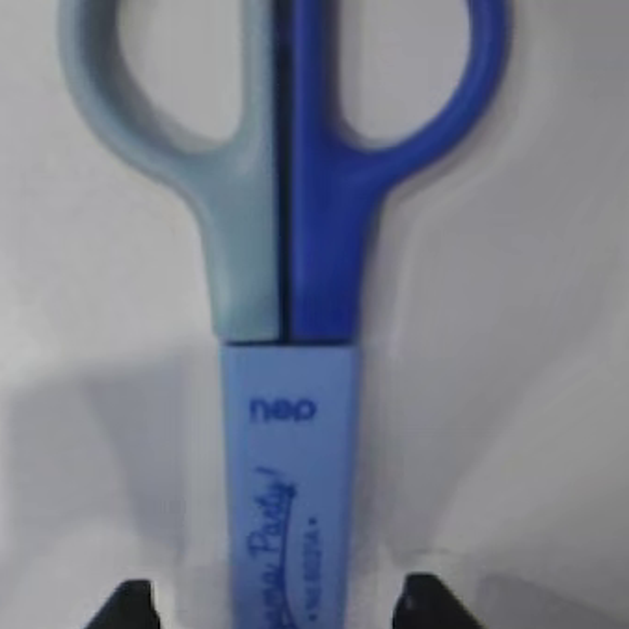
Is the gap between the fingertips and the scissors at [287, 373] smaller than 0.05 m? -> yes
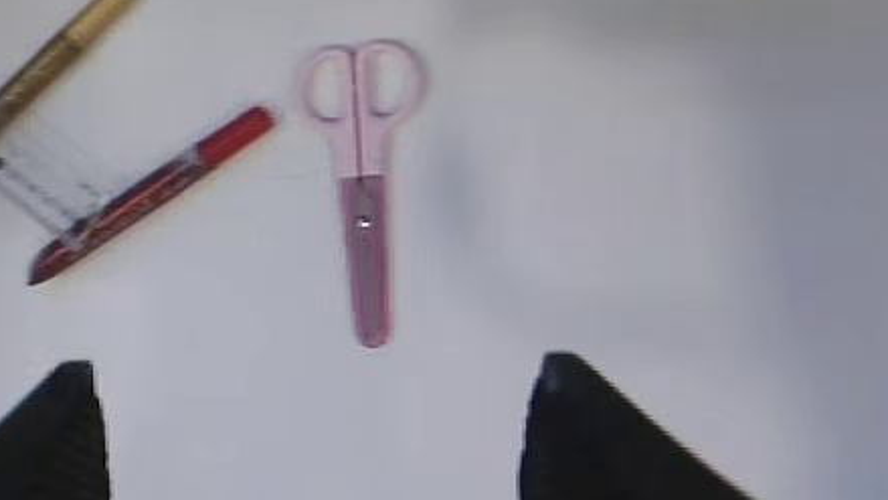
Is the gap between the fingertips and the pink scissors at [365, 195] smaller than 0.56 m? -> yes
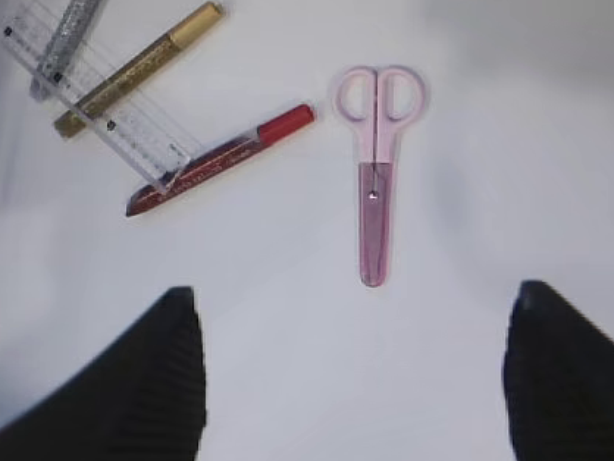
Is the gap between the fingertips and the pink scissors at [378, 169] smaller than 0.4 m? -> yes
